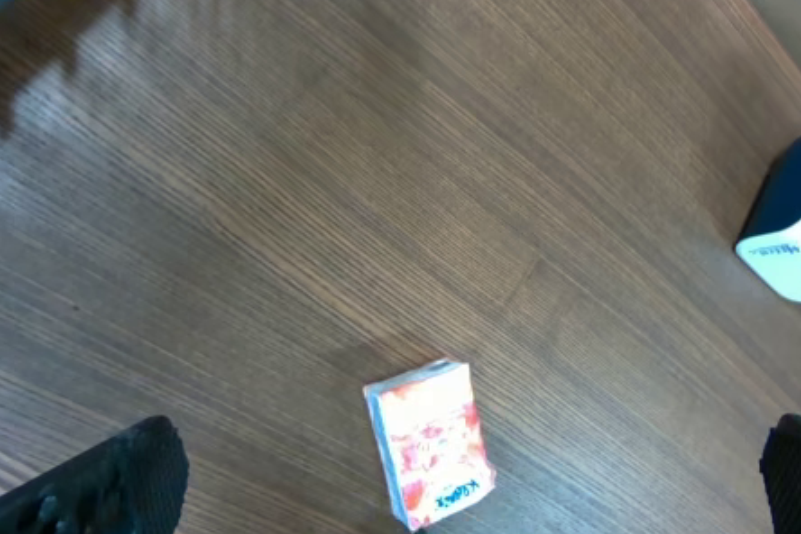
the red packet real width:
5.2 cm
